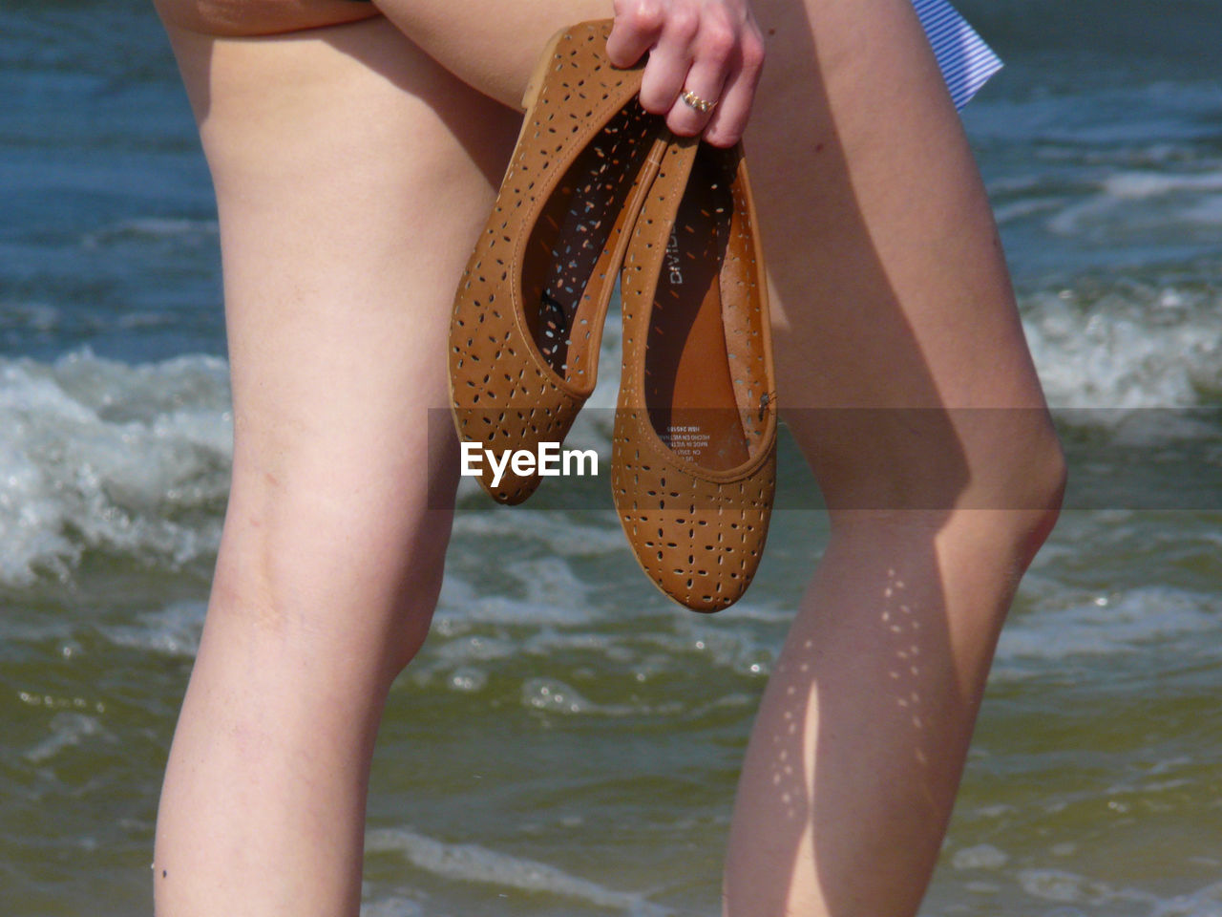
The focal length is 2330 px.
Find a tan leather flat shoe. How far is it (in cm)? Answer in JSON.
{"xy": [549, 254], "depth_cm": 117.9}
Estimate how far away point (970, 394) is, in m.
1.28
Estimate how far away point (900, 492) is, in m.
1.30
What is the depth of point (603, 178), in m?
1.18
